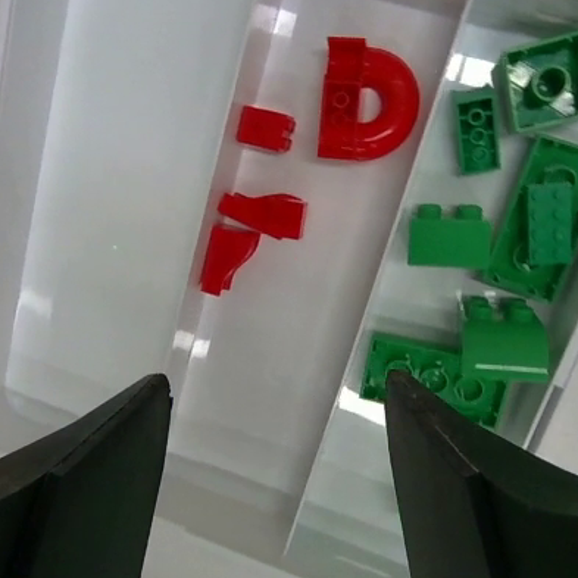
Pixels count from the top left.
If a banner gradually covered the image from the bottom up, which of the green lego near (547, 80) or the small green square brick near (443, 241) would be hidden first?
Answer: the small green square brick
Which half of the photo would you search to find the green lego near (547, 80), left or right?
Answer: right
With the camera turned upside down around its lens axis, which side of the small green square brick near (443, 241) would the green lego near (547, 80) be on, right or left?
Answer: left
